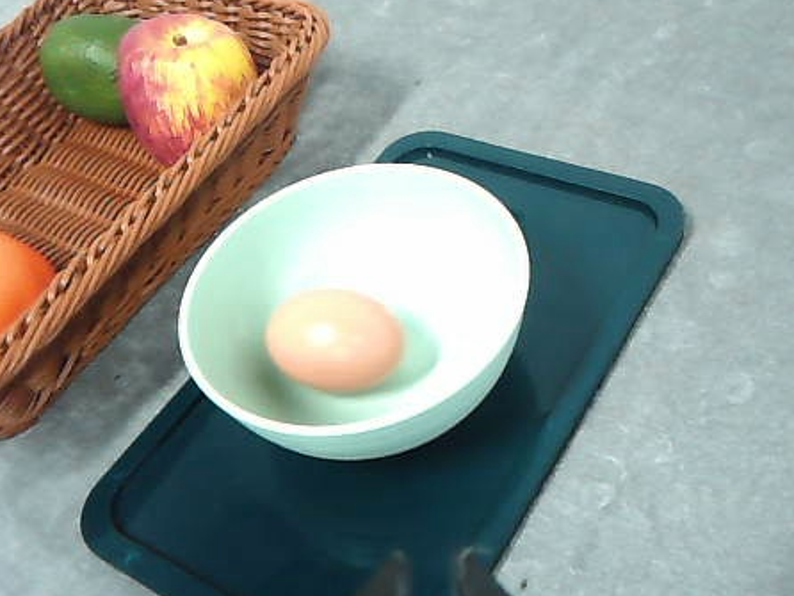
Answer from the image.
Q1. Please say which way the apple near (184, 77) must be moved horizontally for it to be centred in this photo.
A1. right

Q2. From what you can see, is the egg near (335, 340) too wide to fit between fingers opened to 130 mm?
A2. no

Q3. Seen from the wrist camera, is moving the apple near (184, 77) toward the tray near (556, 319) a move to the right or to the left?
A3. right

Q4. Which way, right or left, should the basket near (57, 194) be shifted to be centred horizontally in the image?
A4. right

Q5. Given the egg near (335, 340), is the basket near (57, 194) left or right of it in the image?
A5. left

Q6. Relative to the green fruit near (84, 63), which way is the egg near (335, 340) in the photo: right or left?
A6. right

